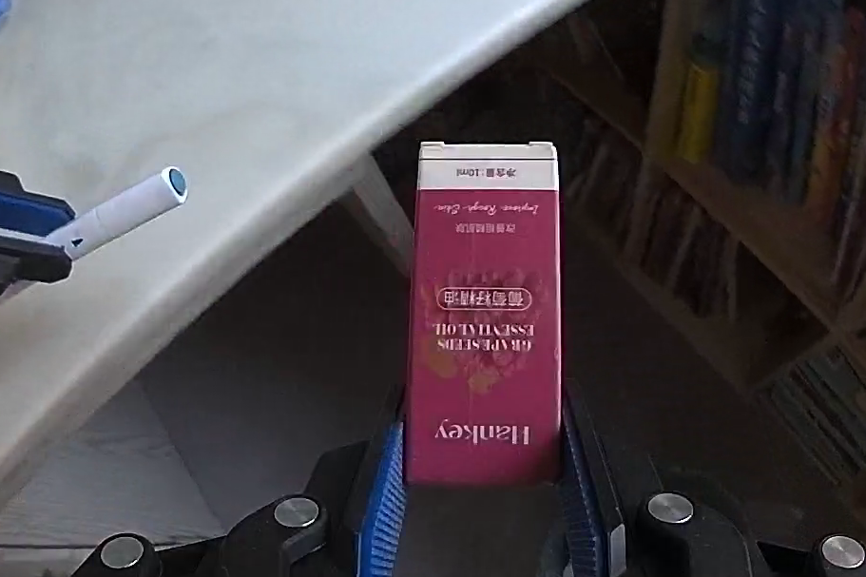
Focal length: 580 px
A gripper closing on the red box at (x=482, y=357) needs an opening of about 2.7 centimeters.
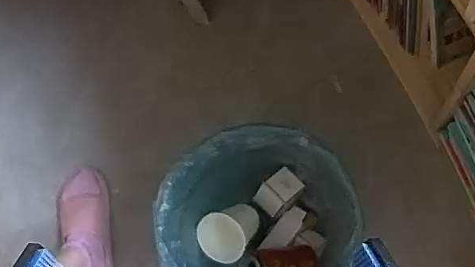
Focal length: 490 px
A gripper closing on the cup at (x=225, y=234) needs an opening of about 7.3 centimeters.
